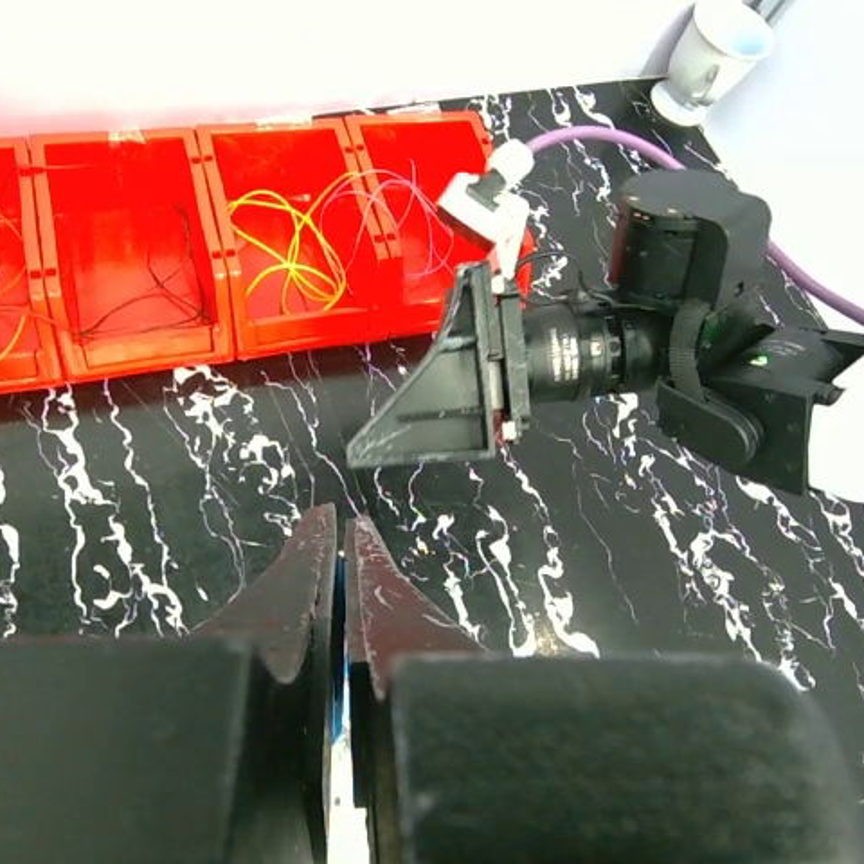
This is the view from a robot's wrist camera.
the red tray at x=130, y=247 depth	57 cm
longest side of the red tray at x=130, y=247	18 cm
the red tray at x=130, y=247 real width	12 cm
